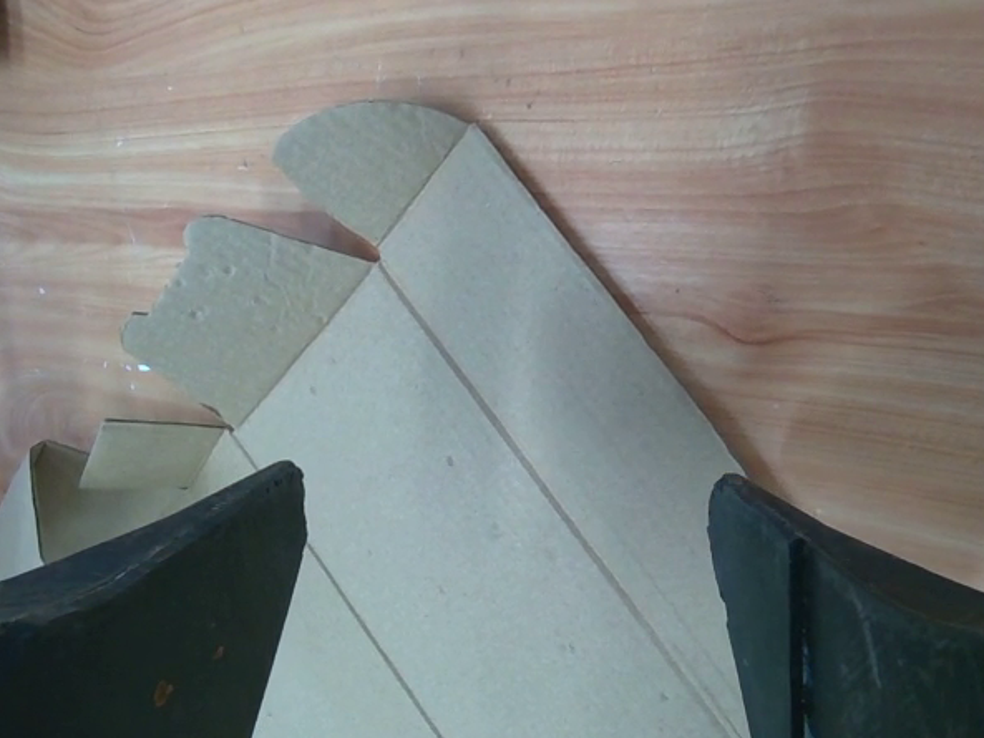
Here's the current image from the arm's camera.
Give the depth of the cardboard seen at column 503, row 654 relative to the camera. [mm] 221 millimetres
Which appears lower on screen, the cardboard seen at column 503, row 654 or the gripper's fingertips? the cardboard seen at column 503, row 654
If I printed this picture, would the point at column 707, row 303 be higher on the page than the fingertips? yes
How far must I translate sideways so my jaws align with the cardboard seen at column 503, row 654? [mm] left by 3 millimetres
